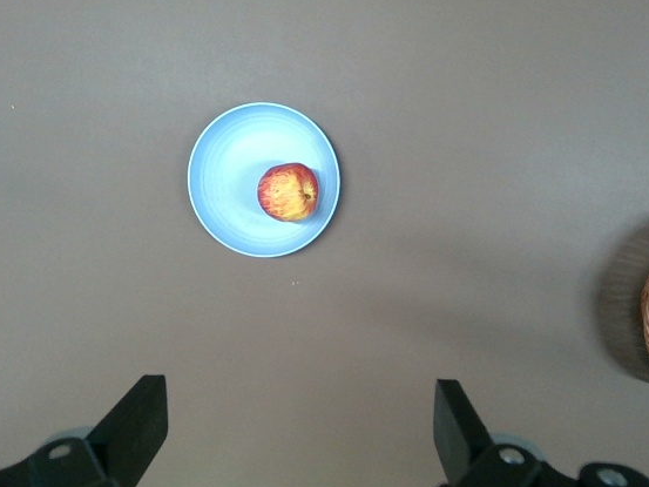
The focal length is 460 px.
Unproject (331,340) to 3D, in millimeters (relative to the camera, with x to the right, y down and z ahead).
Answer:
(10, 137, 645)

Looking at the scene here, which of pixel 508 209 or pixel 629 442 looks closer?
pixel 508 209

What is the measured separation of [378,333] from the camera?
0.64 meters

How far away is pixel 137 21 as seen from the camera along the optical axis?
0.59m

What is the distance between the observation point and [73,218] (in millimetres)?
643

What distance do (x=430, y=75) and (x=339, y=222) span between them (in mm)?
222

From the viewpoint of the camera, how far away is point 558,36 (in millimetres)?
556

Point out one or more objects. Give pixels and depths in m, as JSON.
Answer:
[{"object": "blue plate", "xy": [227, 171], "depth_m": 0.608}]

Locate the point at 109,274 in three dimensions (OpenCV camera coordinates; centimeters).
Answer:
(-30.7, 4.4, 65.2)

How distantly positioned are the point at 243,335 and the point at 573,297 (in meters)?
0.46

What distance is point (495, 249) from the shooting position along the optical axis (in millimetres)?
606

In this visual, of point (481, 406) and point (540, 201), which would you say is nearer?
point (540, 201)

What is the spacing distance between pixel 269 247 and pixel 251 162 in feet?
0.38

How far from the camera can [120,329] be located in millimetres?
666

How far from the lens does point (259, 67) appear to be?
1.931 feet

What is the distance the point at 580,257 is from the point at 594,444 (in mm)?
273

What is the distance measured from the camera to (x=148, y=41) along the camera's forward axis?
1.948 feet
